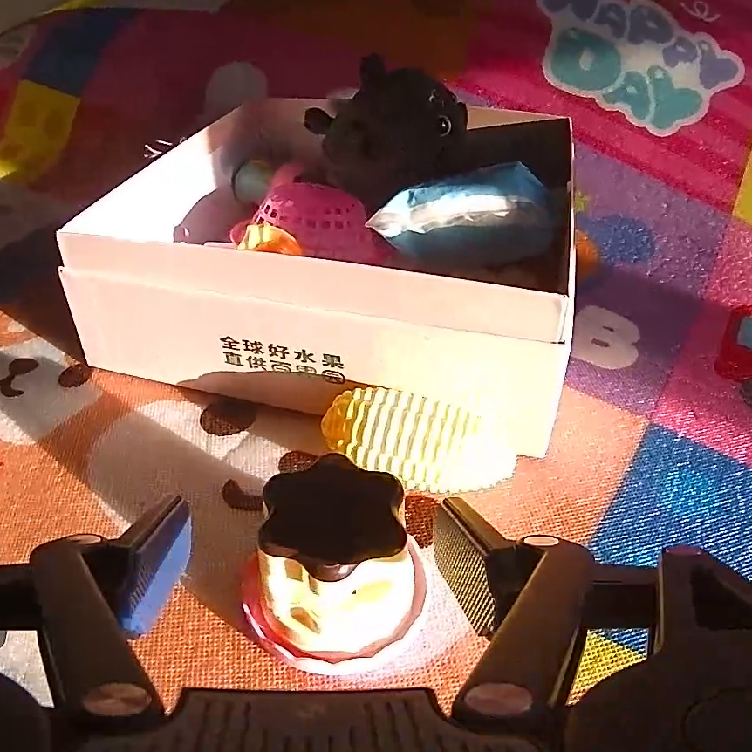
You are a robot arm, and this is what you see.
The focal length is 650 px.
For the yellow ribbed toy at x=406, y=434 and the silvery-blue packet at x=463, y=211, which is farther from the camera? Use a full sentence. Of the yellow ribbed toy at x=406, y=434 and the silvery-blue packet at x=463, y=211, the one farther from the camera is the silvery-blue packet.
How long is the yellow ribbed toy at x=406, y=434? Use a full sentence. The length of the yellow ribbed toy at x=406, y=434 is about 65 millimetres.
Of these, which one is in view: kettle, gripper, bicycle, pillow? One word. Gripper
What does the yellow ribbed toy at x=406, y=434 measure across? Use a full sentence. The yellow ribbed toy at x=406, y=434 has a width of 30 millimetres.
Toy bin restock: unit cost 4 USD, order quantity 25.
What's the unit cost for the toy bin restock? The unit cost is 4 USD.
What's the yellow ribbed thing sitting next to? It's on the mat next to the white cardboard box.
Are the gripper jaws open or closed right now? The gripper jaws are open.
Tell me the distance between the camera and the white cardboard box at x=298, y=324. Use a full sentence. The camera depth at the white cardboard box at x=298, y=324 is 223 millimetres.
